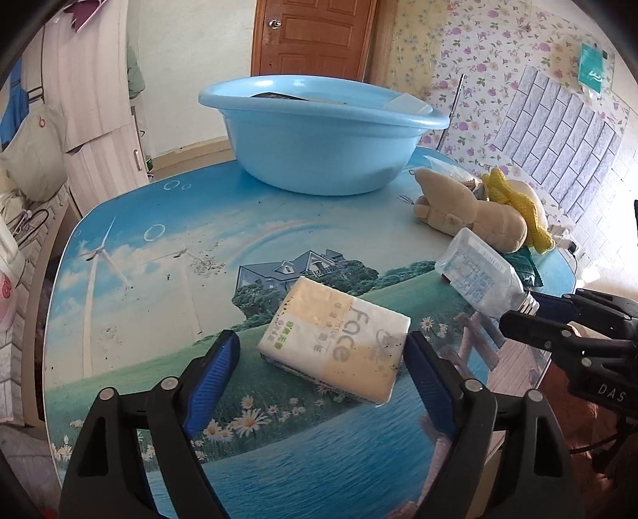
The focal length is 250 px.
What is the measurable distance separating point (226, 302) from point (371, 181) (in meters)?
0.155

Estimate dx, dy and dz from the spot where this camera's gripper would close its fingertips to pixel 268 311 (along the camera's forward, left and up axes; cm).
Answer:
(0.7, 2.9, 0.9)

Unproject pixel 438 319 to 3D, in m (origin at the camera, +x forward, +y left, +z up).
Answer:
(0.144, -0.076, -0.034)

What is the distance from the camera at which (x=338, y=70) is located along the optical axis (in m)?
1.361

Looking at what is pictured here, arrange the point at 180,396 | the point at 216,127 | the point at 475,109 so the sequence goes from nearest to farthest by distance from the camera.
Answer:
the point at 180,396, the point at 475,109, the point at 216,127

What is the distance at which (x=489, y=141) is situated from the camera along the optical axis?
3.351 ft

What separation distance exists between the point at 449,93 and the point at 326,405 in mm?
1700

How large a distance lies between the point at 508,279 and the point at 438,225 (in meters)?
0.080

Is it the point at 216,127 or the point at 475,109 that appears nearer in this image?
the point at 475,109

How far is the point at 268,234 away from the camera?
0.180 m

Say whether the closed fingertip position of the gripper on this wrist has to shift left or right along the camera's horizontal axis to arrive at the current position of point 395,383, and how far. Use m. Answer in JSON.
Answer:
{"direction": "right", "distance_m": 0.040}

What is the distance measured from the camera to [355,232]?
0.192m

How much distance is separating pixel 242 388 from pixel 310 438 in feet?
0.133

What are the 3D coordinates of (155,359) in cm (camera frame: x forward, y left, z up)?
(10.7, 9.2, -5.1)

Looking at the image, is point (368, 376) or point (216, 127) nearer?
point (368, 376)

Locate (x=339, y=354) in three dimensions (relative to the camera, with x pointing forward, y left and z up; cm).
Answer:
(10.2, -0.8, -3.8)

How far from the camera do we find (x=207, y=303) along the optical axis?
13.6 centimetres

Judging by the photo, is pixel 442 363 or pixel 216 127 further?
pixel 216 127

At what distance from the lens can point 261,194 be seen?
8.47 inches

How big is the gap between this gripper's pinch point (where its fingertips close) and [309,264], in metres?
0.051

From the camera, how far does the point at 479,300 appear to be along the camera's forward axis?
0.144 metres

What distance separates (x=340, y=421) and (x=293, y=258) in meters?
0.108

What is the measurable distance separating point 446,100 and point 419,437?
1704 mm

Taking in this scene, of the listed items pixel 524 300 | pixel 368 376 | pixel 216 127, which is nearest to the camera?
pixel 368 376

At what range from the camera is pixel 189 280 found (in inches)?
5.71

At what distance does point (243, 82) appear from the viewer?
22.3cm

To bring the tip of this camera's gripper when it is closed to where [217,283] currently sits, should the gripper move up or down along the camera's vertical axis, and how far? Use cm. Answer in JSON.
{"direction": "up", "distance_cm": 2.5}
